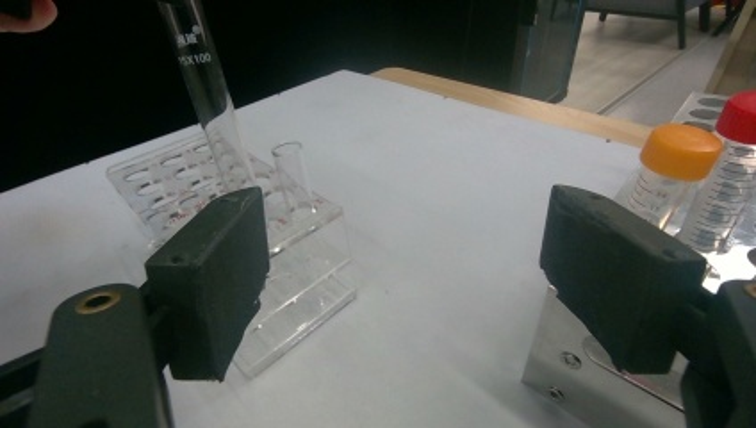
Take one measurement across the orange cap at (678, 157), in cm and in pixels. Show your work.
Physical size ≈ 2.0 cm
Edges: (672, 178), (689, 125)
Size in the image = sqrt((689 - 672)^2 + (178 - 125)^2) = 56 px
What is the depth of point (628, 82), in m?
2.297
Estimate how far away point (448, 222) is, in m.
0.302
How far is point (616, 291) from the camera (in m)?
0.074
